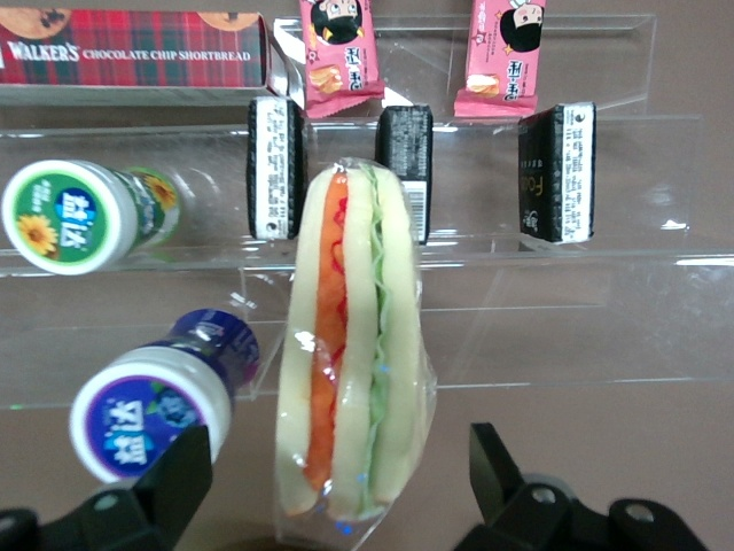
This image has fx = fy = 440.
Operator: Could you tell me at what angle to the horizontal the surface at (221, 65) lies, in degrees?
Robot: roughly 3°
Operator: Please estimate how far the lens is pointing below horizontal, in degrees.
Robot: roughly 79°
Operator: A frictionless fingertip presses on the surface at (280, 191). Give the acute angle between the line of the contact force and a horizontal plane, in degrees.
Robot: roughly 86°
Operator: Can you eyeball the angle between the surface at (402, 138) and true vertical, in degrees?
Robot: roughly 86°
